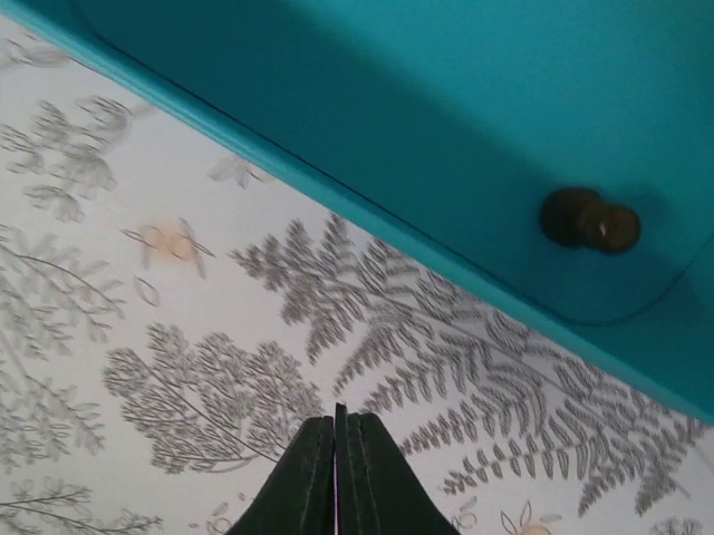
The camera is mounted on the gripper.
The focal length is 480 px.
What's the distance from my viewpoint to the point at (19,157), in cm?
About 12.7 cm from the camera.
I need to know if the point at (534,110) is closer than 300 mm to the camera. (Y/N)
Y
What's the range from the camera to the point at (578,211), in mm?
The point at (578,211) sits about 123 mm away.
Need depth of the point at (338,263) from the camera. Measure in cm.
That's 13.7 cm.
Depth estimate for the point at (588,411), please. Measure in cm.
It's roughly 15.0 cm from the lens.
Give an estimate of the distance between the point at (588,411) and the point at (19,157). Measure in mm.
Roughly 183 mm in a straight line.
